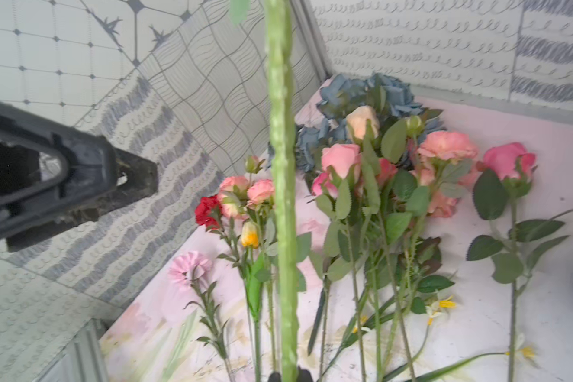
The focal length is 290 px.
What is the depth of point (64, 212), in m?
0.092
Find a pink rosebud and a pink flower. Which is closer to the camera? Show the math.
Pink rosebud: pixel (342, 156), depth ≈ 39.3 cm
Pink flower: pixel (500, 158), depth ≈ 34.2 cm
Compare the depths: 34.2 < 39.3
Closer: pink flower
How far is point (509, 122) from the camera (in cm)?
41.6
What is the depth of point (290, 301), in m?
0.074
